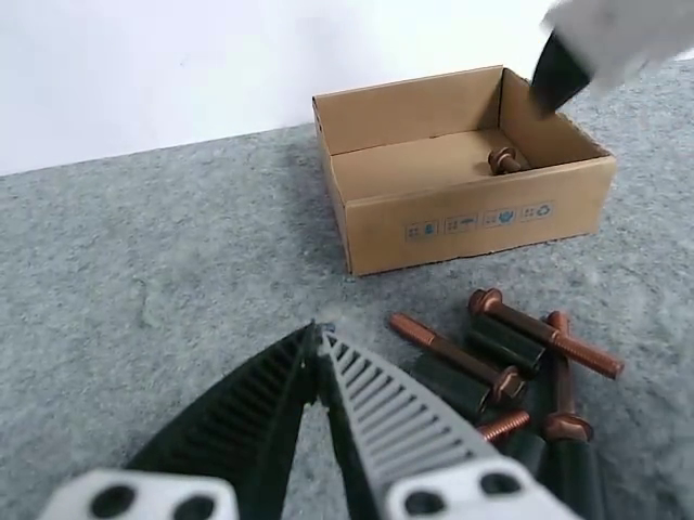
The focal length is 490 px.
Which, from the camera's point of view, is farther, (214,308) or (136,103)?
(136,103)

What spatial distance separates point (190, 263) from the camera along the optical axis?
31.7 cm

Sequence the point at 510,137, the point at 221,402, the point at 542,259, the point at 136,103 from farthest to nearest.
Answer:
the point at 136,103
the point at 510,137
the point at 542,259
the point at 221,402

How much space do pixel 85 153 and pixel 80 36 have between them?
0.334 ft

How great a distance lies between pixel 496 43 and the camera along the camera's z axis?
0.43 m

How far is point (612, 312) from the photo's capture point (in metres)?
0.25

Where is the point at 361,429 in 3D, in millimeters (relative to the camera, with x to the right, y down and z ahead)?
(3, 32, 92)

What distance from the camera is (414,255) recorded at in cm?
27.9

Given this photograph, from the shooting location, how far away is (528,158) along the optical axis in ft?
1.17

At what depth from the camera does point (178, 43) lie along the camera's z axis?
0.39m

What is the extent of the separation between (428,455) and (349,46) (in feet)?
1.29

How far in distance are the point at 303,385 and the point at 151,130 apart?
0.39 metres

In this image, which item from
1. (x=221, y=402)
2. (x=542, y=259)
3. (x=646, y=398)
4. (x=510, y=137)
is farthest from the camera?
(x=510, y=137)

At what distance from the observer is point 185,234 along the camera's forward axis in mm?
342

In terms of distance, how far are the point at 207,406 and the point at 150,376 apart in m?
0.17

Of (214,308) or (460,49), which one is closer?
(214,308)

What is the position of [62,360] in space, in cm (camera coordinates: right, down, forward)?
(-15.5, 5.4, 26.8)

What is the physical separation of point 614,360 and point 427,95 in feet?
0.79

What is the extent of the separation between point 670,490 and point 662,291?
0.11 m

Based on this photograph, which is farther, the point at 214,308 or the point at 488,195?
the point at 214,308

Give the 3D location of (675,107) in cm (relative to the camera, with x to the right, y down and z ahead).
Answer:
(26.7, -12.5, 39.6)

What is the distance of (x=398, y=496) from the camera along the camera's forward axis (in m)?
0.07

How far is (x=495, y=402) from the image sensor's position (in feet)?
0.70
